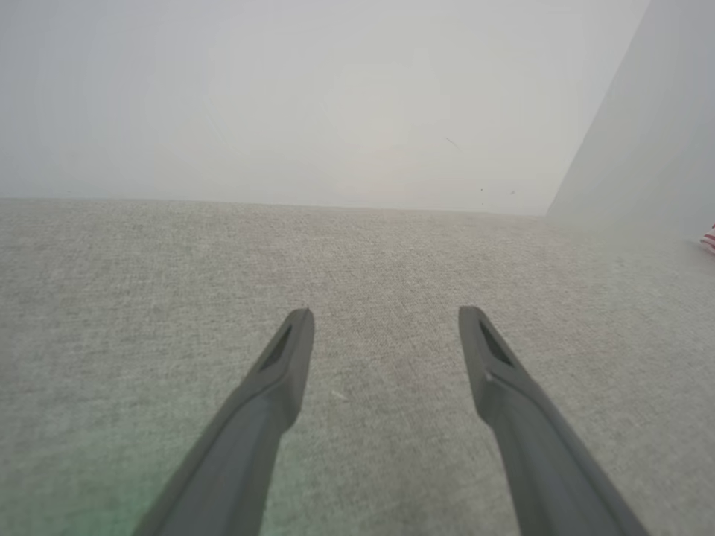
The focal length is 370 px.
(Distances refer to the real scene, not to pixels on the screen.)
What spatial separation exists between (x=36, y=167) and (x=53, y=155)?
1.8cm

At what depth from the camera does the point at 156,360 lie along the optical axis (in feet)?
0.383

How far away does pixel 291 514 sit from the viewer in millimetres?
88

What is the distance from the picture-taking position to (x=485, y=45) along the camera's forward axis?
430 millimetres

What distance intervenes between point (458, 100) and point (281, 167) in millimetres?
245

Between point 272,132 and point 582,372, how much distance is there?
1.231 ft

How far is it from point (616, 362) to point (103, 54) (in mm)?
425

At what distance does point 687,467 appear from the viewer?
10.5 cm

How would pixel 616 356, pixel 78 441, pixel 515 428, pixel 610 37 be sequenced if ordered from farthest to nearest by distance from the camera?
pixel 610 37, pixel 616 356, pixel 78 441, pixel 515 428

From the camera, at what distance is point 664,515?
94 millimetres

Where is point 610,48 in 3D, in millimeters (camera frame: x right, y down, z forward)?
(361, -315, 474)

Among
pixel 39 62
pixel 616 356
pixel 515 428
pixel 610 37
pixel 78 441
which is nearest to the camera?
pixel 515 428

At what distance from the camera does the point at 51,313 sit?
12.8 centimetres

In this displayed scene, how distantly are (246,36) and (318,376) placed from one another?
352 millimetres

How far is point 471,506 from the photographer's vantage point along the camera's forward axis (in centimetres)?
9.2

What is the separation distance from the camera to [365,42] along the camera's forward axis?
1.267 feet

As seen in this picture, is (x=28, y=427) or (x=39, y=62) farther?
(x=39, y=62)

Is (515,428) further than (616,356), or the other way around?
(616,356)

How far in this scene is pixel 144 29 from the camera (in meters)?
0.314

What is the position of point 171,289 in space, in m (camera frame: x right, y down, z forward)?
(-0.069, 0.008, 0.143)

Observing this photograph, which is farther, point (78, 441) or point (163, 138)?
point (163, 138)

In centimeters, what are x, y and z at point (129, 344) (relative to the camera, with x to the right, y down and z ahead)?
(-7.1, 2.4, 12.1)

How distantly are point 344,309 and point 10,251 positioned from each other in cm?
13.6
